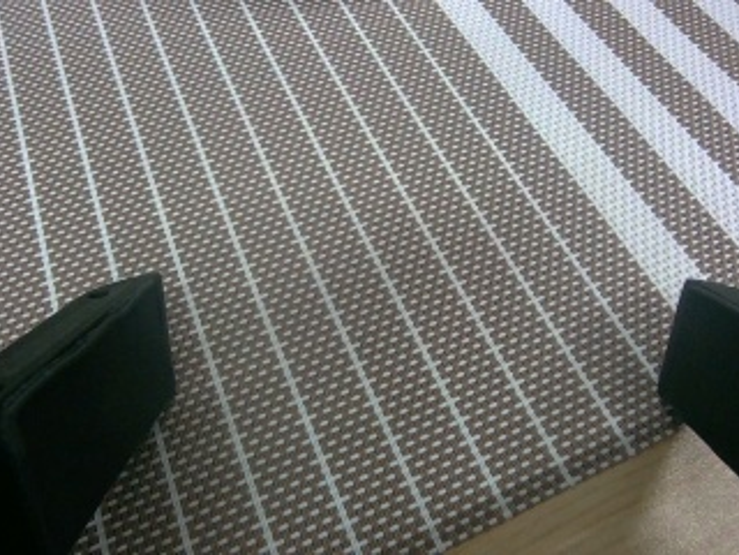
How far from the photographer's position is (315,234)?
112 millimetres

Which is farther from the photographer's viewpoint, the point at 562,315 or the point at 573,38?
the point at 573,38

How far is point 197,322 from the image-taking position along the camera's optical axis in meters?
0.103

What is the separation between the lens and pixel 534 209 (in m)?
0.115

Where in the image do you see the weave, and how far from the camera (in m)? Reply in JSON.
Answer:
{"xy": [416, 382], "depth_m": 0.098}

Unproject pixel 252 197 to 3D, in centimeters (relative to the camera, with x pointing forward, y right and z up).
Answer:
(11.7, -2.7, 1.9)

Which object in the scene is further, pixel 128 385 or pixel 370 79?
pixel 370 79

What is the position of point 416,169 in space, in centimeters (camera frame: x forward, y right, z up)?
(12.0, 1.1, 2.6)

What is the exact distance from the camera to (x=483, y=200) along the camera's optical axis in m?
0.116

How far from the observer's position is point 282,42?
0.457ft

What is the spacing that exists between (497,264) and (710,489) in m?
0.056

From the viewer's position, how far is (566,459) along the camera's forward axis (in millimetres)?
92

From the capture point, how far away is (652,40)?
0.139m

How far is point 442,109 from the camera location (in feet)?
0.420

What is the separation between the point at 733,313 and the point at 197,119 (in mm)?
120

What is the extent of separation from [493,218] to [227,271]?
2.37 inches

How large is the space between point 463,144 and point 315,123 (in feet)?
0.122

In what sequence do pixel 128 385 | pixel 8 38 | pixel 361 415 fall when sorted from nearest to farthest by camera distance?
pixel 128 385, pixel 361 415, pixel 8 38
